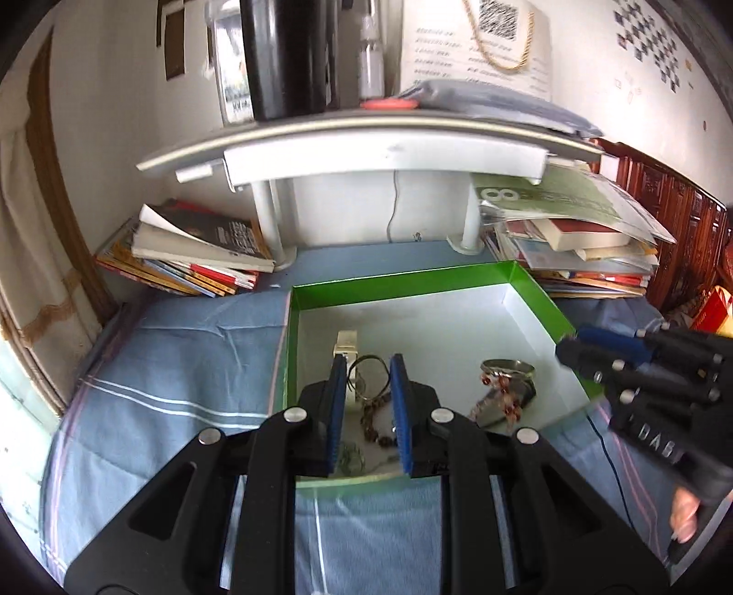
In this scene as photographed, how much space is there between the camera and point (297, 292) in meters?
0.299

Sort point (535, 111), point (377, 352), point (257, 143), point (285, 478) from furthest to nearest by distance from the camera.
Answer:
point (377, 352) > point (535, 111) > point (257, 143) > point (285, 478)

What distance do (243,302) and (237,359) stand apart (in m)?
0.098

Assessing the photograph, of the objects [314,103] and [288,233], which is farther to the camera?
[288,233]

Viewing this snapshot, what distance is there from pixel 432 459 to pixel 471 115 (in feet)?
0.805

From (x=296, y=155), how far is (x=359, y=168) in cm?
4.4

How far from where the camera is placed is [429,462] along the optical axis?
64 mm

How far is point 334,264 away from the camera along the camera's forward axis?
1.556 feet

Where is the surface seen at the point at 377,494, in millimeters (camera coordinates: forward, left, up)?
(191, -9, -171)

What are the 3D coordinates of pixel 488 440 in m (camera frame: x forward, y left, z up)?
(0.067, -0.035, -0.043)

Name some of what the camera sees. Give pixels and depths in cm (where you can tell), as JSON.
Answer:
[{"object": "metal bangle", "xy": [506, 366]}, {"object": "thin dark ring", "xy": [370, 360]}, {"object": "green box", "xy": [403, 279], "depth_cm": 30.9}, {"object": "white shelf", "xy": [385, 147], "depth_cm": 17.3}]

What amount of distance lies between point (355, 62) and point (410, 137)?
0.604ft

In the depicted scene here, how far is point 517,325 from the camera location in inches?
13.00

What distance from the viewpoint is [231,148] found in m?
0.163

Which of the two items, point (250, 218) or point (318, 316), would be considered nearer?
point (318, 316)

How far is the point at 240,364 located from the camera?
30.2 centimetres

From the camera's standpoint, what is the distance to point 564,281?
0.360 metres

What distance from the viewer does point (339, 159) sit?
0.579 feet
